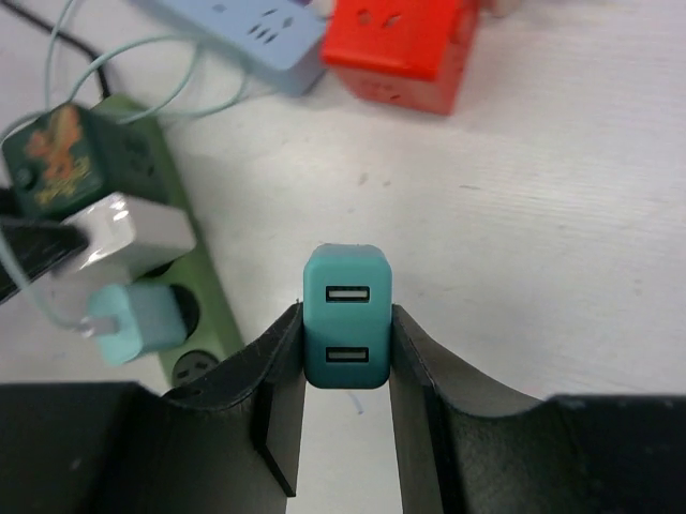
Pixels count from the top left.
Relative to where the light teal plug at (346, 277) is, is the white adapter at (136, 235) farther from the lens or closer to it?
Farther.
Considering the location of the green power strip at (215, 339), what displacement along the camera's left/right, up/down and forward/back would the white adapter at (136, 235) need to reach it? Measure in cm. Round it.
Right by 2 centimetres, down by 6 centimetres and forward by 5 centimetres.
Compared to the light teal plug, does the green power strip lie to the left or the right in this wrist-camera image?
Left.
